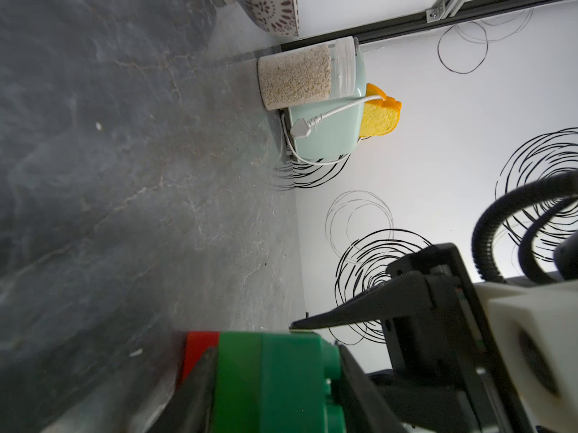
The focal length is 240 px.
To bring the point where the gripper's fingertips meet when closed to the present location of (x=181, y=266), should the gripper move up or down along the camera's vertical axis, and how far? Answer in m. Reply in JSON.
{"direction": "up", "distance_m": 0.029}

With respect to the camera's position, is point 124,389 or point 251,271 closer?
point 124,389

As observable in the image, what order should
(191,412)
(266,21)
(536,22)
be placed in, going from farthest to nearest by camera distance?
1. (536,22)
2. (266,21)
3. (191,412)

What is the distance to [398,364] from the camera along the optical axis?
0.564ft

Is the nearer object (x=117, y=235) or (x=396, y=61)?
(x=117, y=235)

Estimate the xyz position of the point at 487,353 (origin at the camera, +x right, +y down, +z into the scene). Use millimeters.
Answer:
(100, 65, 129)

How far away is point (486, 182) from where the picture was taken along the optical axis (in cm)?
67.0

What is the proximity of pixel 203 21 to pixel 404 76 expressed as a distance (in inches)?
26.39

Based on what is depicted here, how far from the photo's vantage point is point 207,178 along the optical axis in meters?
0.146

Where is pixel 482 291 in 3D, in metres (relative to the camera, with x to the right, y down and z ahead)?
(0.104, 0.038, 0.138)

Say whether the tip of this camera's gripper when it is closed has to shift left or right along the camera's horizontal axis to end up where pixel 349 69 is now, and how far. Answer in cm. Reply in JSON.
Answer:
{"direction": "right", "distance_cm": 8.0}

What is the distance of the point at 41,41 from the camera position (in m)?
0.059

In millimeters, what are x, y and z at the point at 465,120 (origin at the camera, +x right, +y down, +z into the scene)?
(457, -234, 665)

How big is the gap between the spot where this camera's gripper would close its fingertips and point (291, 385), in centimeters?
2.6

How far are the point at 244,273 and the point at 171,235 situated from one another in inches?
4.03

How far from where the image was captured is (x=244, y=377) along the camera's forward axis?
0.075 metres

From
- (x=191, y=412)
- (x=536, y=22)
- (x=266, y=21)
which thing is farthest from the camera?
(x=536, y=22)

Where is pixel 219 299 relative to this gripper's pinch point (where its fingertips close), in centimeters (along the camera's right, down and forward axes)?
(-3.8, -0.2, 5.5)

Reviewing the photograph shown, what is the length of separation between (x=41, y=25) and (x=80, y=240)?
2.09 inches

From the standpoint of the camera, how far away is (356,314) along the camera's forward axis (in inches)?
5.57

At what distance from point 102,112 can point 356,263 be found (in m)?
0.714

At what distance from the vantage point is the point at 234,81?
216 millimetres

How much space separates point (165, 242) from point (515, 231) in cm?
85.7

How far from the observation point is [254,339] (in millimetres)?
79

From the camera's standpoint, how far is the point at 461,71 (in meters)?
0.659

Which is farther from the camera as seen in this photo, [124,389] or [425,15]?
[425,15]

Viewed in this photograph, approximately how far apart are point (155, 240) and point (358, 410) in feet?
0.287
